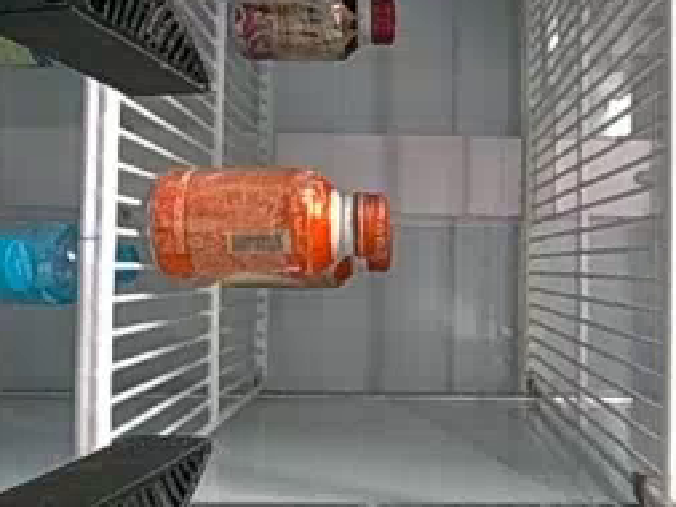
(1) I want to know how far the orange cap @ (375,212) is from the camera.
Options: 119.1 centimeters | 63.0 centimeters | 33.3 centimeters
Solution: 33.3 centimeters
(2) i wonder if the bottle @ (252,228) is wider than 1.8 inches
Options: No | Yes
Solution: Yes
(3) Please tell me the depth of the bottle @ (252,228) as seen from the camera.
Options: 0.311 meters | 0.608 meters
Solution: 0.311 meters
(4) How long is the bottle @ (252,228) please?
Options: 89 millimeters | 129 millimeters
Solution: 129 millimeters
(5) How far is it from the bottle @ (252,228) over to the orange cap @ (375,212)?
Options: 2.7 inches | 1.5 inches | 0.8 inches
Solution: 2.7 inches
